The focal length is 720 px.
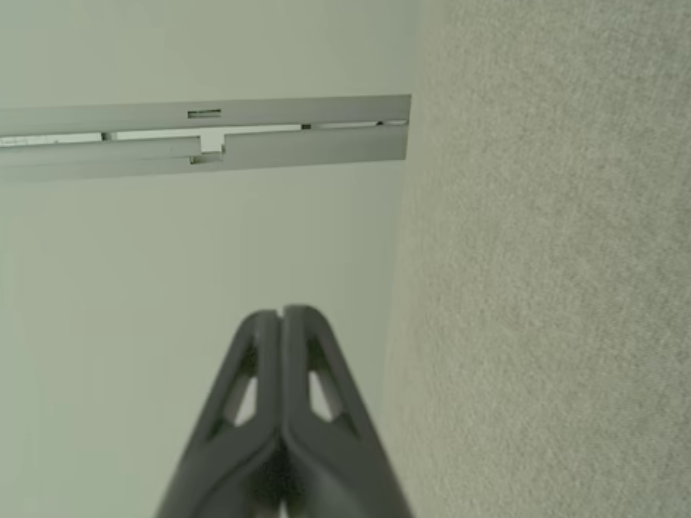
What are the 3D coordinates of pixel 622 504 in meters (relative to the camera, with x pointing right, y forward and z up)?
(0.085, 0.234, -0.076)

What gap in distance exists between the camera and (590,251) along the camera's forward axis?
0.25m

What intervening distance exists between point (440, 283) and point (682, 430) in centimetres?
19.5

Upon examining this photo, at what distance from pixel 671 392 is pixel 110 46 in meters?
0.64

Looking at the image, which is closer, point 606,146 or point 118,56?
point 606,146

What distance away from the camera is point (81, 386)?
2.900 feet

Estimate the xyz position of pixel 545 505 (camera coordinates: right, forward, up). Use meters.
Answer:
(0.075, 0.283, -0.094)

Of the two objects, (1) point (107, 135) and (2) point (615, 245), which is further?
(1) point (107, 135)

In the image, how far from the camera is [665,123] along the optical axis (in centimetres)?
21.2

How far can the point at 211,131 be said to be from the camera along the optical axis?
764mm

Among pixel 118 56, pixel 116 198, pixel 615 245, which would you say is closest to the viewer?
pixel 615 245

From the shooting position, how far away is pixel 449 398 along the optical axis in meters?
0.38

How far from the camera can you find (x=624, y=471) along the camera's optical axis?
23.4 cm

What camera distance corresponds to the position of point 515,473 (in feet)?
1.01

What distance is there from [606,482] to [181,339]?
0.70 metres

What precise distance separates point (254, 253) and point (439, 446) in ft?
1.57

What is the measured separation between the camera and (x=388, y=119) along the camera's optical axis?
79.9 centimetres

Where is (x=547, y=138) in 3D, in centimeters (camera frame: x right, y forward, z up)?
(7.3, 27.7, 4.4)

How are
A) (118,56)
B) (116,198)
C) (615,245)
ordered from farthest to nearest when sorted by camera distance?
1. (116,198)
2. (118,56)
3. (615,245)

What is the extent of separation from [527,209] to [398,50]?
19.92 inches

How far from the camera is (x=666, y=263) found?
0.698ft

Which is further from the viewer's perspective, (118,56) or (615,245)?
(118,56)

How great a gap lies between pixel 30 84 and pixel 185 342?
35.5 centimetres
